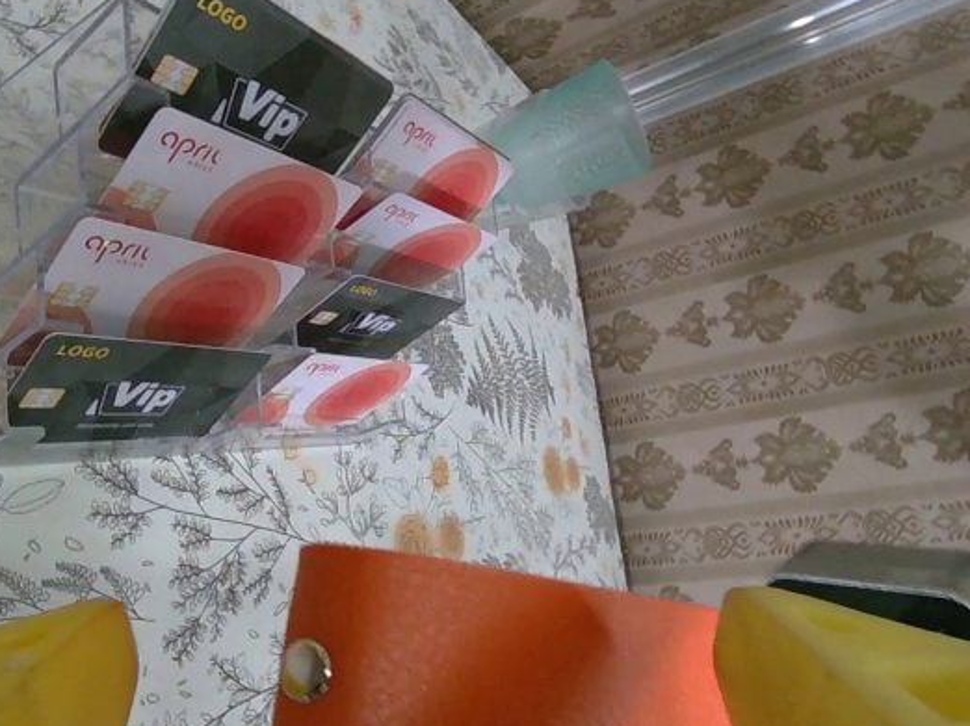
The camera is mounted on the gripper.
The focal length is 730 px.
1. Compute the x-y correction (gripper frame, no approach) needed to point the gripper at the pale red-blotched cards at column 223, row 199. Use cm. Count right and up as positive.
[-5.9, +2.2]
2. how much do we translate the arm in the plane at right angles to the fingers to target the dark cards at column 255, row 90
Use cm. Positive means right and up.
[-4.8, +5.2]
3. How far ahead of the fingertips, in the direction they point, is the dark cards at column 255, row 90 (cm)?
15.3
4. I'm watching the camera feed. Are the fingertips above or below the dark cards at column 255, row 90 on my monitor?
below
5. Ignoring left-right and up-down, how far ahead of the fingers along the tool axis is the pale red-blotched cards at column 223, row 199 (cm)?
14.9
